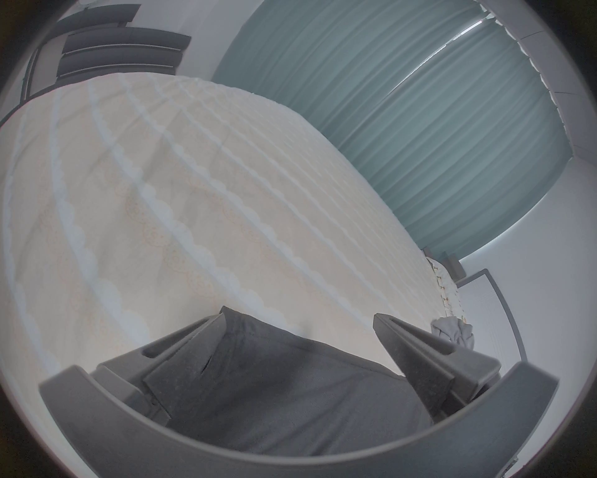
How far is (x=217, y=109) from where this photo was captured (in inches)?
11.24

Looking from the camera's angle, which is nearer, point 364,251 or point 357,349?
point 357,349

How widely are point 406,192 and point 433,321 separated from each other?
1142mm

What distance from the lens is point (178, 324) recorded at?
90 millimetres

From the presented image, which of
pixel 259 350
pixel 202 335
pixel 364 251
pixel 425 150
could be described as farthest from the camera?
pixel 425 150

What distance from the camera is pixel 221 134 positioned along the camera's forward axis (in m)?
0.242

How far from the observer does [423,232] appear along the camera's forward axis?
1304 millimetres

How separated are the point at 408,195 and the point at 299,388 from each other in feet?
5.080

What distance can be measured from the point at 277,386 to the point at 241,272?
104mm

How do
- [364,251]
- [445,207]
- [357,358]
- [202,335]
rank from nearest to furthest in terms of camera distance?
1. [202,335]
2. [357,358]
3. [364,251]
4. [445,207]

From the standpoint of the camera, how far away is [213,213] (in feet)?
0.517

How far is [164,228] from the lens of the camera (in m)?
0.116

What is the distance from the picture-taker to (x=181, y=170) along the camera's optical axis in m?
0.155

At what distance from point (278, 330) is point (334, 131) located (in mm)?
1499

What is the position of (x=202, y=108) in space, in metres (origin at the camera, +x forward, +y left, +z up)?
(0.252, 0.203, 0.279)

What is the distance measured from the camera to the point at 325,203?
342 mm

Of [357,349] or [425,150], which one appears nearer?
[357,349]

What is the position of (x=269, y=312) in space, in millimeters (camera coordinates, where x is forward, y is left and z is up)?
(142, 26, -69)

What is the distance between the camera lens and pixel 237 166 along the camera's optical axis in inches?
8.73

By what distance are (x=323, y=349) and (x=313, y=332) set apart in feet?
0.066

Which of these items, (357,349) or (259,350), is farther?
(357,349)

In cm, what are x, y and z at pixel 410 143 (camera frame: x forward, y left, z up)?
(100.9, -90.4, 76.5)

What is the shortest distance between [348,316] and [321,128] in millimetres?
1480
